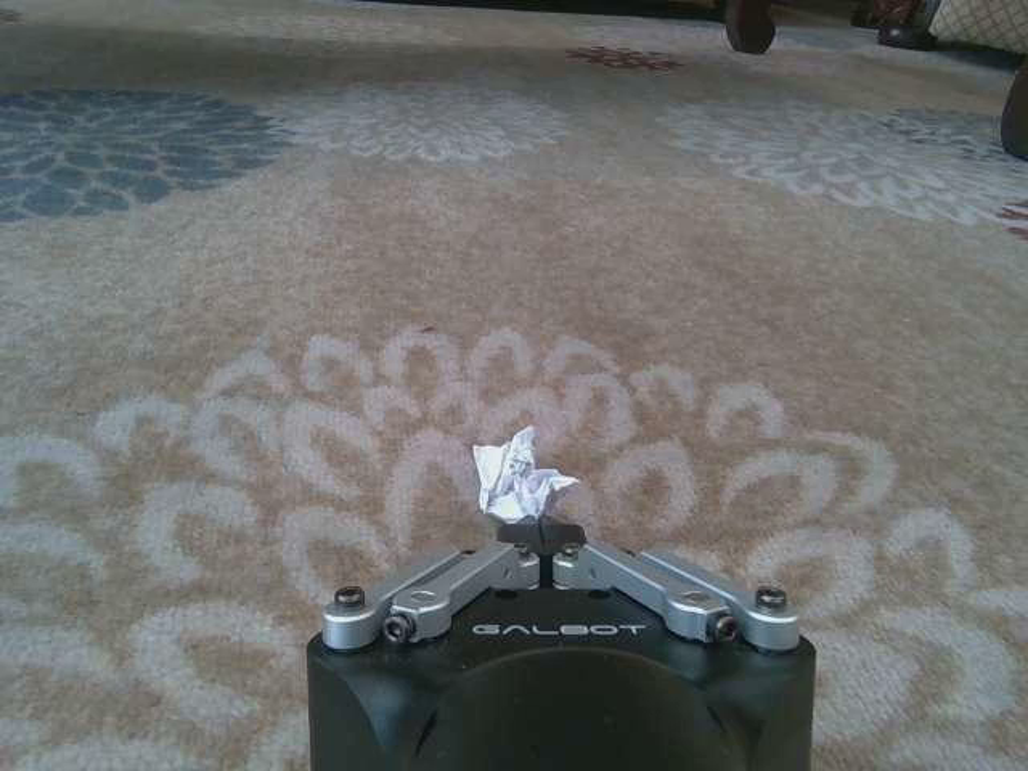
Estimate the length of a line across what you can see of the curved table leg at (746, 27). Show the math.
Physical size ~ 9.2 cm
Edge pixels: (726, 27), (775, 27)
Size in the image = 775 - 726 = 49 px
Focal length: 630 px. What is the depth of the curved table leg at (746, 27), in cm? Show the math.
Distance from the camera = focal length * physical size / size in the image = 630 * 9.2 / 49 = 118.3 cm
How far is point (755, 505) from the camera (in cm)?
25.3
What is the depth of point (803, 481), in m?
0.266
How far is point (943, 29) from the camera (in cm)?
134.6
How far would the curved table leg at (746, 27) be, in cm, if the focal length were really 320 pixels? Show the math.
Distance from the camera = focal length * physical size / size in the image = 320 * 9.2 / 49 = 60.1 cm
